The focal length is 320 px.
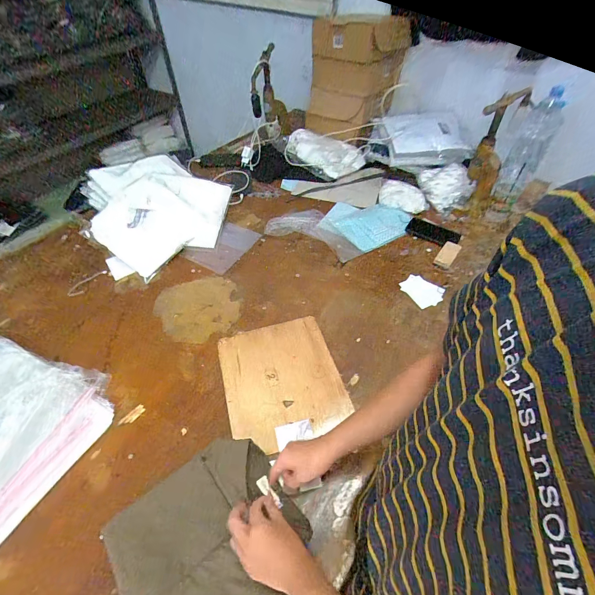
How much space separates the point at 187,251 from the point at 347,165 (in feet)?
2.38

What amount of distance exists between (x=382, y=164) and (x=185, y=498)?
3.905 feet

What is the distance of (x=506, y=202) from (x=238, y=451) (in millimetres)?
1078

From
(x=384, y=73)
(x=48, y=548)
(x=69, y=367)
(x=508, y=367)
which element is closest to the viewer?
(x=508, y=367)

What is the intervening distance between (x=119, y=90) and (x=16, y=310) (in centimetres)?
131.2

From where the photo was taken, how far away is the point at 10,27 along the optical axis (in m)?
1.26

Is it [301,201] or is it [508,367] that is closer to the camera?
[508,367]

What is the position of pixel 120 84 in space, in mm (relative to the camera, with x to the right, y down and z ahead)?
(-854, -1025, 1541)

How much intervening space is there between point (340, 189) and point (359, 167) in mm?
147

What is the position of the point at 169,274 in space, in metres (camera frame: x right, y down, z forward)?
(-0.348, -0.063, 0.870)

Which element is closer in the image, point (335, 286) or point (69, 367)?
point (69, 367)

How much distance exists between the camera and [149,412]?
0.66 metres

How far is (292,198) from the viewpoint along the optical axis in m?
1.15

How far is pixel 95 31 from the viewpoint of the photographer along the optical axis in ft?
4.28

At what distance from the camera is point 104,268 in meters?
0.89

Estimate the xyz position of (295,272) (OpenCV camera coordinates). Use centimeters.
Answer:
(-0.5, -7.1, 91.4)

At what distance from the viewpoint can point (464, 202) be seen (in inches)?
42.22

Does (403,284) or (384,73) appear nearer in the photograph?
(403,284)

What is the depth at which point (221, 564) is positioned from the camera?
1.612ft

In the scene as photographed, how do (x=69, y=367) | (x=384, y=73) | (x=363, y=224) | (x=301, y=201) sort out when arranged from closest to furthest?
(x=69, y=367), (x=363, y=224), (x=301, y=201), (x=384, y=73)

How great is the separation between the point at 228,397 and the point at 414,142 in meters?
1.10

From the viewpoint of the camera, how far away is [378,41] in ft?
3.27

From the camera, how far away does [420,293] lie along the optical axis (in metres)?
0.86
